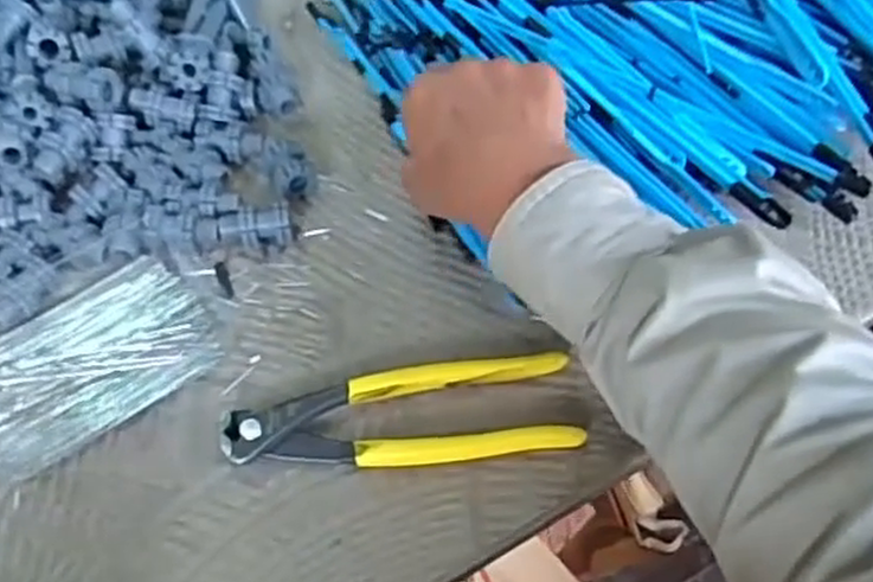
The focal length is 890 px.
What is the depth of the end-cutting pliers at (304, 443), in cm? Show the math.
Edge pixels: (232, 463), (580, 426)
Physical span parallel to the image plane ≈ 16.7 cm
Apparent span = √((580 − 232)² + (463 − 426)²) = 350 px
Depth = focal length × physical span / apparent span = 890 × 16.7 / 350 = 42.5 cm
